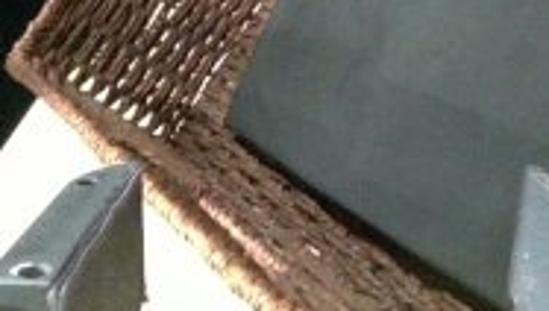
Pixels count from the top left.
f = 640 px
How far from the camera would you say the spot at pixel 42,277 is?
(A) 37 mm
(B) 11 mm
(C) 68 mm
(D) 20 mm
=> (C) 68 mm
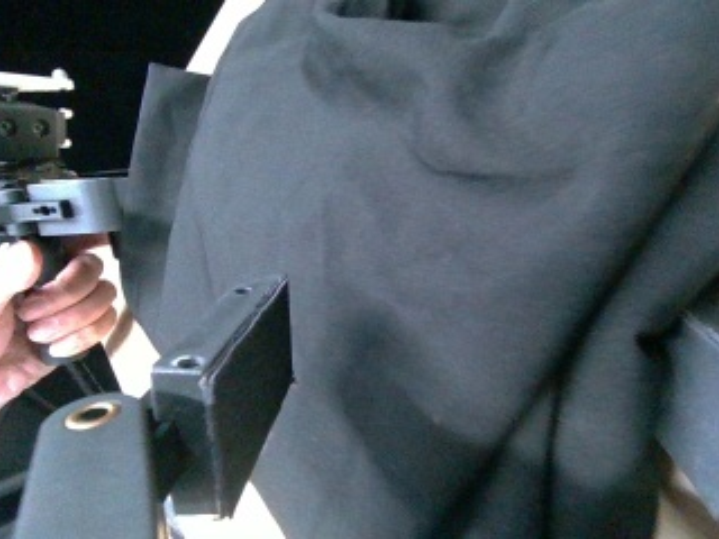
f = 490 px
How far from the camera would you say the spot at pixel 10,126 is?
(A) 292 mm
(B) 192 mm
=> (A) 292 mm
